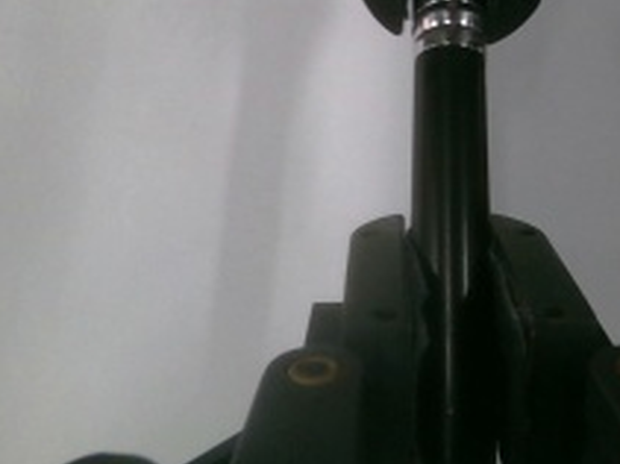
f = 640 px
- I'd like the distance from the camera to the pen seen at 451,303. In inches, please. Just the number.
= 3.3
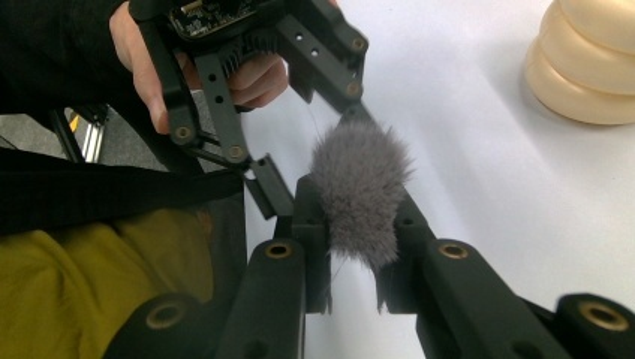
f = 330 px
- I'd like the distance from the camera to the spot at 575,163. In inches, please. Just the number.
= 9.3
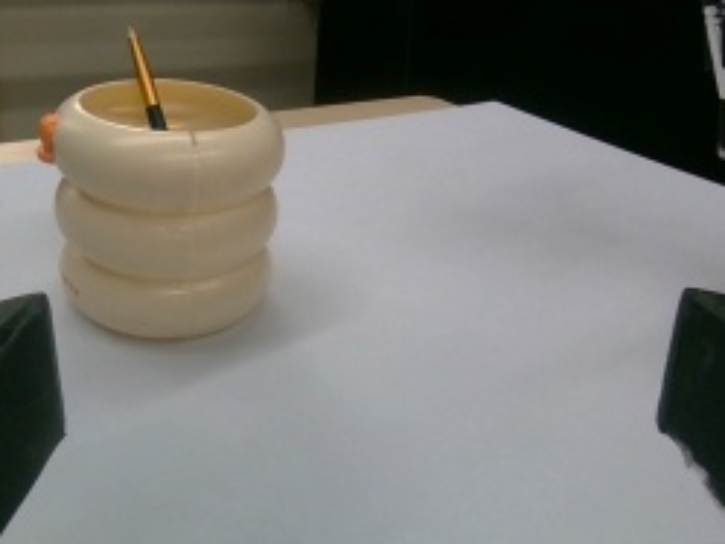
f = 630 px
- I'd like the distance from the camera to the spot at 77,138. In inches, please. Just the number.
= 9.4
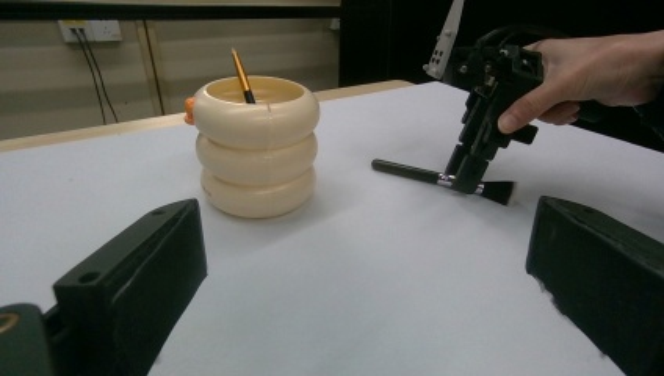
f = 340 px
- I'd like the distance from the camera to the spot at 343,30. In inches, please. Just the number.
= 54.9
